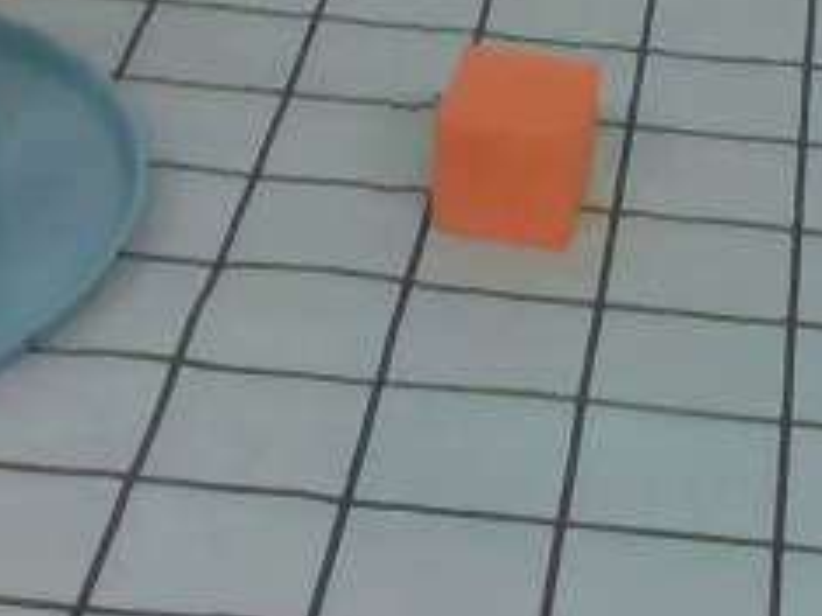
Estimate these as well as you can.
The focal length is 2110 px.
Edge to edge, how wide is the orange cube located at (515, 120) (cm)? Approximately 4.0 cm.
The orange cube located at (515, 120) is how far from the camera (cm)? Estimated at 53.8 cm.
